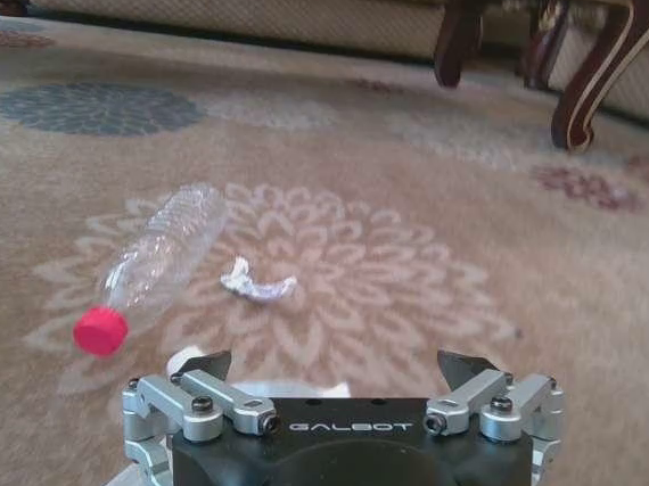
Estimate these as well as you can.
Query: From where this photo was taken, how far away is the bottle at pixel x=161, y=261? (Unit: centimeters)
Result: 35.5
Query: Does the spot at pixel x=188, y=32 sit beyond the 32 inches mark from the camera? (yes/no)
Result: Yes
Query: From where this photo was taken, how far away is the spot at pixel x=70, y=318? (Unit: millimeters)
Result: 347
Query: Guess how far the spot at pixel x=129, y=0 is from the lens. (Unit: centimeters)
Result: 167.0
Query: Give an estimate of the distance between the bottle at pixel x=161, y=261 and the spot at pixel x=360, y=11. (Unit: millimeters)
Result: 1791
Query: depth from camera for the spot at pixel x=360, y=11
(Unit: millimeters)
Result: 1843
